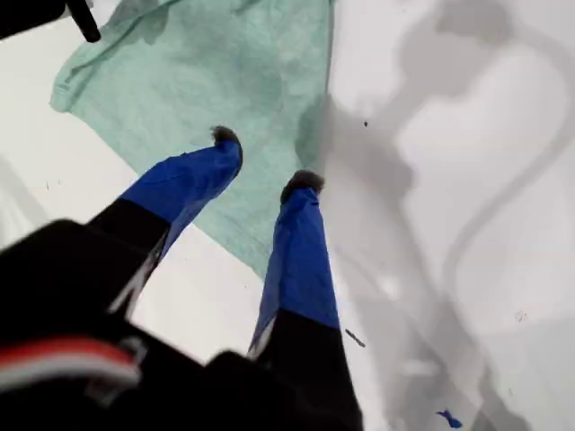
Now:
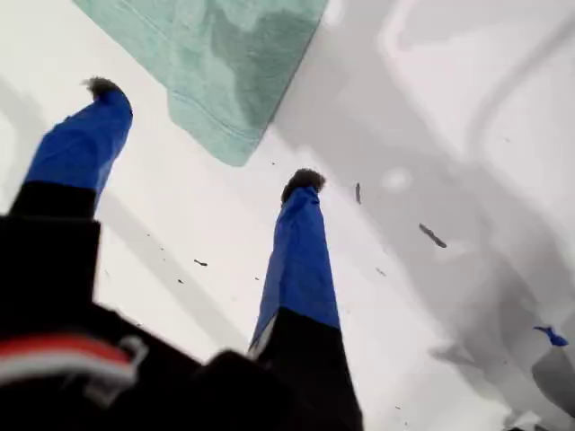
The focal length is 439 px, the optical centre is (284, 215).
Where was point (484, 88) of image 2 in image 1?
[363, 215]
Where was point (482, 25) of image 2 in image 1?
[355, 181]
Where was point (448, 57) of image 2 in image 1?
[342, 198]
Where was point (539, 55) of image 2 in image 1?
[386, 196]
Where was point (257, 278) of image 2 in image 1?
hidden
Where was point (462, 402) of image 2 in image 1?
out of view
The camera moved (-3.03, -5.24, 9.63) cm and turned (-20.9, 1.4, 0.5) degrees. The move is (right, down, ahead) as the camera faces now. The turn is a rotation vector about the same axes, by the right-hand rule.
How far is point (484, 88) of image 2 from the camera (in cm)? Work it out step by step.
Same point in image 1: (363, 215)
Lens distortion: small
Without the rotation = (363, 215) rotated by (20.9, -1.4, -0.5) degrees = (356, 47)
Parallax in x = 356 - 484 = -128 px
Pixels from centre = 356 - 284 = 72 px
Depth = (focal length * move right - pixels from centre * move ahead) / parallax = (439 * (-3.03) - 72 * 9.63) / (-128) = (-1330.17 - 693.36) / (-128) = -2023.53 / (-128) = 15.8 cm
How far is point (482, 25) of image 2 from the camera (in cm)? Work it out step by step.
Same point in image 1: (355, 181)
Lens distortion: small
Without the rotation = (355, 181) rotated by (20.9, -1.4, -0.5) degrees = (350, 7)
Parallax in x = 350 - 482 = -132 px
Pixels from centre = 350 - 284 = 66 px
Depth = (focal length * move right - pixels from centre * move ahead) / parallax = (439 * (-3.03) - 66 * 9.63) / (-132) = (-1330.17 - 635.58) / (-132) = -1965.75 / (-132) = 14.9 cm
